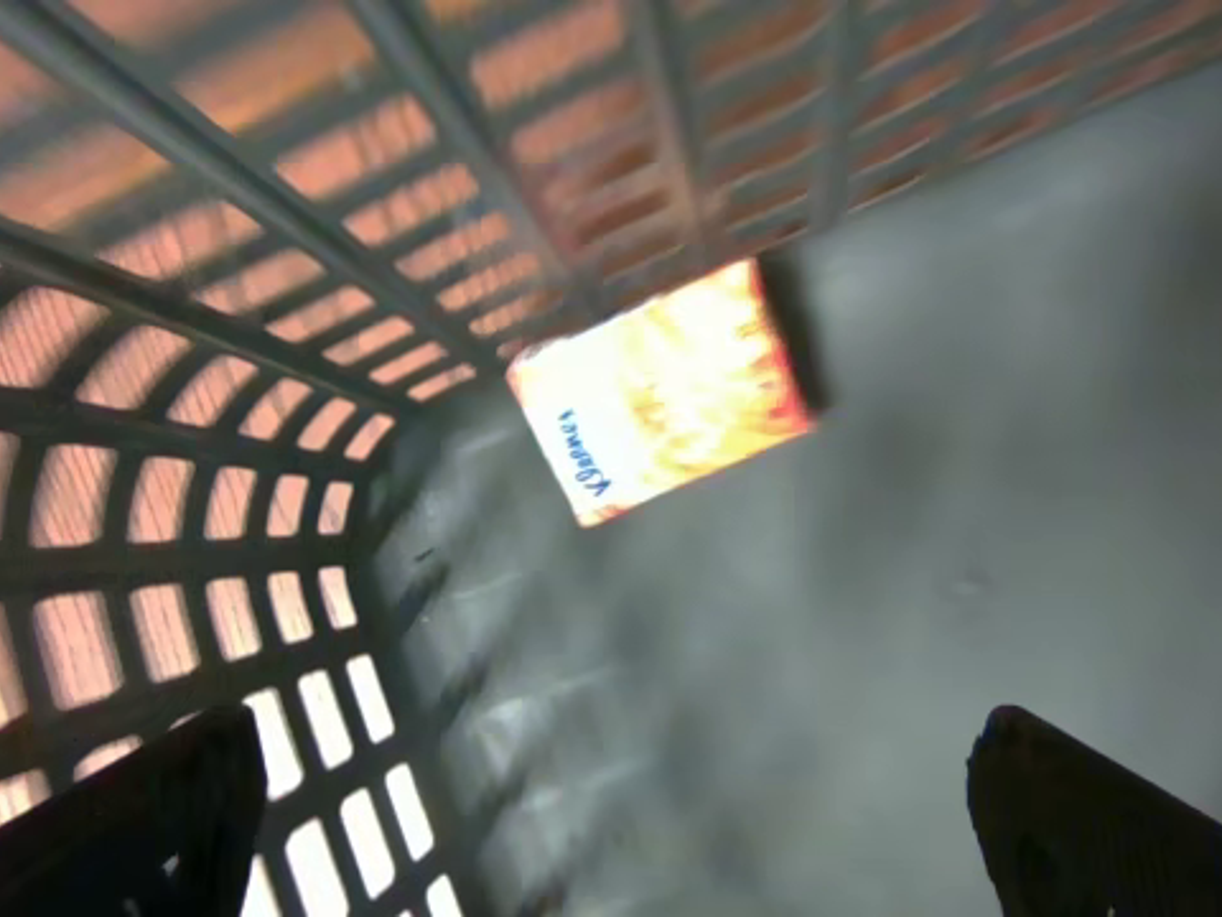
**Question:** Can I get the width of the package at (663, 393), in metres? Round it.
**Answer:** Approx. 0.05 metres.

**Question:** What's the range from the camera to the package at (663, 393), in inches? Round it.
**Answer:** Approx. 9 inches.

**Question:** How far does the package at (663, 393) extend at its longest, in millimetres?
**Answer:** Approx. 73 millimetres.

